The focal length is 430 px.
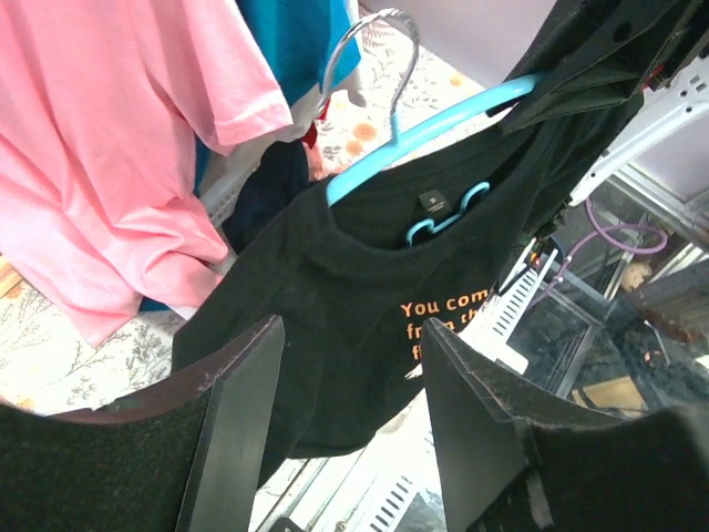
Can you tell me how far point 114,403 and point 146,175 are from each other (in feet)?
1.378

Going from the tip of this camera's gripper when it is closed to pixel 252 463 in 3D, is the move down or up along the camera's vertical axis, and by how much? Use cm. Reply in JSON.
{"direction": "down", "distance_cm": 3.2}

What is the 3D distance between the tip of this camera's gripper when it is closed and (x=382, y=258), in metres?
0.132

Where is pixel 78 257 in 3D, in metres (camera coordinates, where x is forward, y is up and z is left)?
(0.508, 0.017, 0.334)

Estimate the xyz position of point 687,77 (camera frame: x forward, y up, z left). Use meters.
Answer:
(0.452, 0.207, -0.350)

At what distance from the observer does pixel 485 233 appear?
1.094 ft

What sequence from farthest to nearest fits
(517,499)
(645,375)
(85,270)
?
(645,375)
(85,270)
(517,499)

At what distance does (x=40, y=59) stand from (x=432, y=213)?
310mm

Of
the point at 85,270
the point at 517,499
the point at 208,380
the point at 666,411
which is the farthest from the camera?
the point at 85,270

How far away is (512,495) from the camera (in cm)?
6.5

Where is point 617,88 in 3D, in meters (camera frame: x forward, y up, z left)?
(0.260, 0.113, -0.159)

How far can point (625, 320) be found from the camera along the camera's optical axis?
756 millimetres

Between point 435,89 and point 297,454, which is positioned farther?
point 435,89

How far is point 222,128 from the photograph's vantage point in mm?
342

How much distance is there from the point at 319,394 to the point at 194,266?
0.214 metres

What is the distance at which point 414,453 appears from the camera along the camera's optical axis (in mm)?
548

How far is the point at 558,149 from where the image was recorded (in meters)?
0.317

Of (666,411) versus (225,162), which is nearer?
(666,411)

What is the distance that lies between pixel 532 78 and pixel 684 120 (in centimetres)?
33.8

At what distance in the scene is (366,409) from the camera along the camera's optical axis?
16.37 inches

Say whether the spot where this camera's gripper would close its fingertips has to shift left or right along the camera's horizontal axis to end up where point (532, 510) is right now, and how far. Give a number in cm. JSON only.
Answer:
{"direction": "right", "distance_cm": 3.0}

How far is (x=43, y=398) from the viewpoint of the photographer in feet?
1.640

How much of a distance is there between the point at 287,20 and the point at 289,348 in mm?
241

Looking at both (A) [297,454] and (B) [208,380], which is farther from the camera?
(A) [297,454]

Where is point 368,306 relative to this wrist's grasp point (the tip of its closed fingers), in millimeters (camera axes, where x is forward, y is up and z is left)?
(179, -7, -11)

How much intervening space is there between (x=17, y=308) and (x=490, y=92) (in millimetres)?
597

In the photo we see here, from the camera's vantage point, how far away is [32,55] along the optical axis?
0.319m
